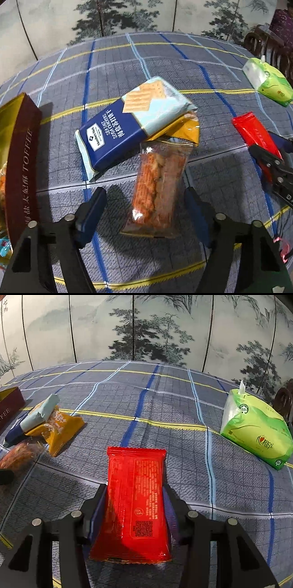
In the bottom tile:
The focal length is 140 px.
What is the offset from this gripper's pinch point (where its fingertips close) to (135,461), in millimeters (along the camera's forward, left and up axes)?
(5, 0, 26)

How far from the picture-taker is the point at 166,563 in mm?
77

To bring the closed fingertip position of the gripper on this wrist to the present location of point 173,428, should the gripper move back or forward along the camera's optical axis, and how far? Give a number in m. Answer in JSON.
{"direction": "forward", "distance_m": 0.061}

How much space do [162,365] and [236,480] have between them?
0.42m

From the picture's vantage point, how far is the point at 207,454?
15.9 cm

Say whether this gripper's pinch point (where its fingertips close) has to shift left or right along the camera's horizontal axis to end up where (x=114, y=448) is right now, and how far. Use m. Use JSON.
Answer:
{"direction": "left", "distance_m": 0.023}

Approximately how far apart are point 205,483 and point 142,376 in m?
0.29

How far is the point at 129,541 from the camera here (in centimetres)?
7.9

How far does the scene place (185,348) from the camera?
2.426 feet

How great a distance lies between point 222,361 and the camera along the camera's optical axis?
0.75m

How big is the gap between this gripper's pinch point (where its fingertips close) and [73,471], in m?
0.07

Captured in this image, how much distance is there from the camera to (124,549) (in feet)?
0.24

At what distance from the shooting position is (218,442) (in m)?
0.17

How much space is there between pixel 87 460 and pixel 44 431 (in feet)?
0.23

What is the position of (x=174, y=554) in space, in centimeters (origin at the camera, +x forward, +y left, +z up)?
(8.3, -2.6, -9.0)

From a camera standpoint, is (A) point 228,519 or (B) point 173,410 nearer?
(A) point 228,519

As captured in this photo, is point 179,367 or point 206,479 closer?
point 206,479

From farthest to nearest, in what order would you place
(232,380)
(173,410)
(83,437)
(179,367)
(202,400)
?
(232,380), (179,367), (202,400), (173,410), (83,437)

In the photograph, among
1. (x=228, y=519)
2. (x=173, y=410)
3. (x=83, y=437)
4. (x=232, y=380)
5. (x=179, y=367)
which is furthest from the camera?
(x=232, y=380)

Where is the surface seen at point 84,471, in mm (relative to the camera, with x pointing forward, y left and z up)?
(132, 64, -31)

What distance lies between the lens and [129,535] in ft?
0.27

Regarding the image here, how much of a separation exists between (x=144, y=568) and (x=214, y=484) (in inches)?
4.24

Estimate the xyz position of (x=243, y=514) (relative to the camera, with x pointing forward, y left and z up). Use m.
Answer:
(0.107, -0.107, -0.075)

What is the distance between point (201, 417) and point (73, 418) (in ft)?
0.64

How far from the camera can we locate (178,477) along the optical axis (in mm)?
135

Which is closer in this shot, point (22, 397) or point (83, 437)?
point (83, 437)

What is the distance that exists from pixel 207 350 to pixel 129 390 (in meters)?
0.83
